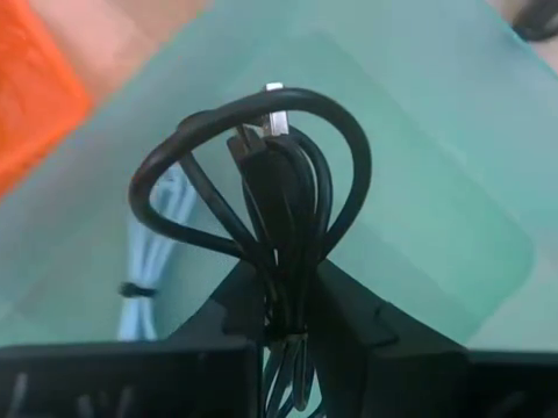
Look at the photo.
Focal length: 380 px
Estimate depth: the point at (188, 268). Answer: About 18.3 cm.
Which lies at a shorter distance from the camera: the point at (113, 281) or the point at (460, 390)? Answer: The point at (460, 390).
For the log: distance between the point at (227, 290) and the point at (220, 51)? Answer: About 15.0 cm.
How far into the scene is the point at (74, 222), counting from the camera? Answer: About 17.8 cm.
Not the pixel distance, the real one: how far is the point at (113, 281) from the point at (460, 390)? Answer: About 17.2 cm.
